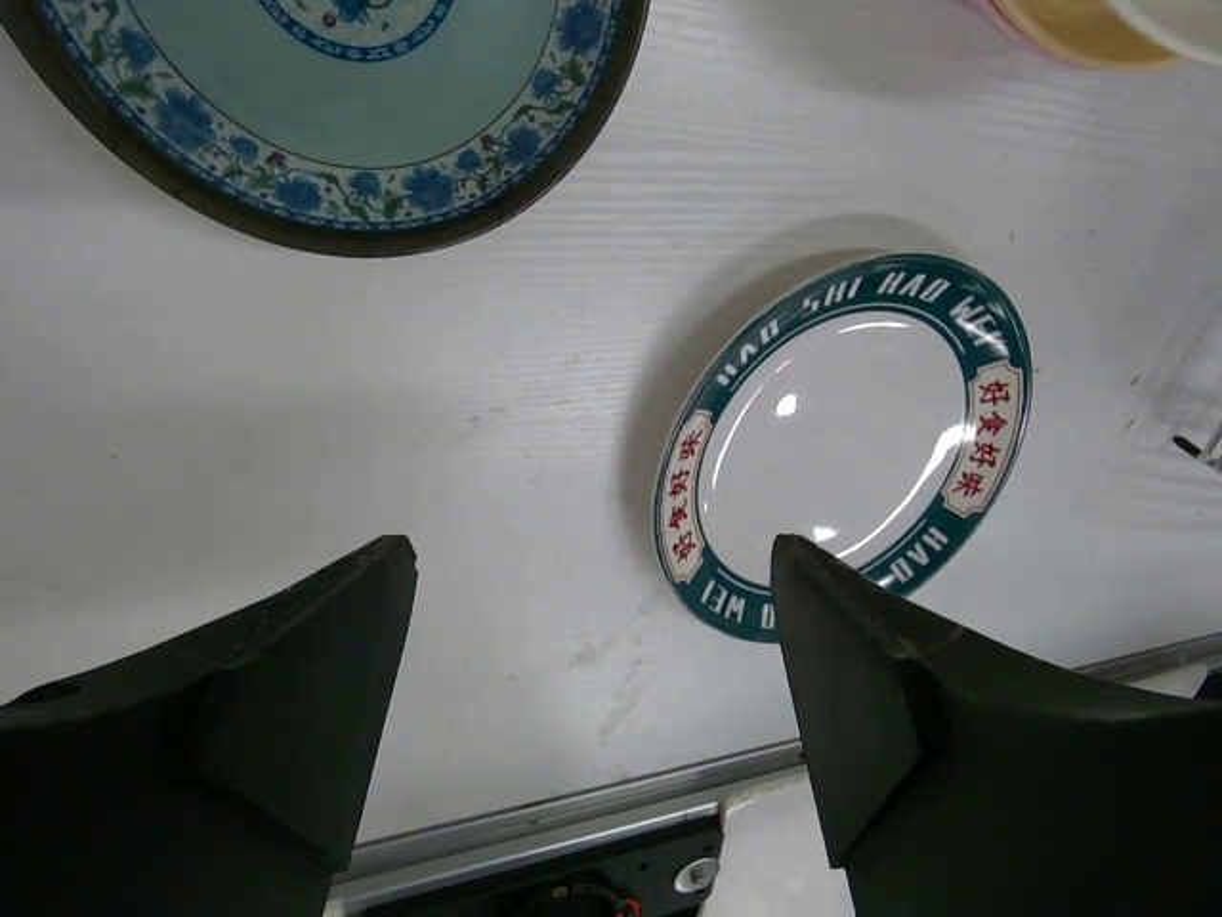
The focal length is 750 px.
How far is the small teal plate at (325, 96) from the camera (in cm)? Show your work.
Actual size: about 12.3 cm
Opposite edges: (84, 128), (602, 128)
Apparent size = 602 - 84 = 518 px
Depth = focal length * actual size / apparent size = 750 * 12.3 / 518 = 17.8 cm
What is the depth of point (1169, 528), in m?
0.448
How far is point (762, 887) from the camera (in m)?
0.479
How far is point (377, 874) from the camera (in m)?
0.353
